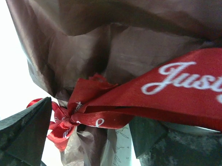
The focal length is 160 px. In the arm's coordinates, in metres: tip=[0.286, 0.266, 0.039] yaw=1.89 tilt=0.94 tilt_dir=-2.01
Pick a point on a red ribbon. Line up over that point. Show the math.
Red ribbon: at (187, 83)
Spot straight below the gripper: (110, 91)
Gap right in the picture ≈ 0.087 m
Gap up in the picture ≈ 0.044 m
Picture right, in the arm's axes = (cos(yaw), sin(yaw)) = (cos(1.89), sin(1.89)) = (-0.314, 0.949)
Picture up, in the arm's axes = (-sin(yaw), cos(yaw)) = (-0.949, -0.314)
Move = gap right · picture right + gap up · picture up = 0.087 · (-0.314, 0.949) + 0.044 · (-0.949, -0.314) = (-0.069, 0.069) m
New position = tip + move = (0.286, 0.266) + (-0.069, 0.069) = (0.217, 0.335) m
Distance to move = √((-0.069)² + 0.069²) = 0.098 m
Lined up before the move (within 0.02 m)? 0.098 ≥ 0.02, so no
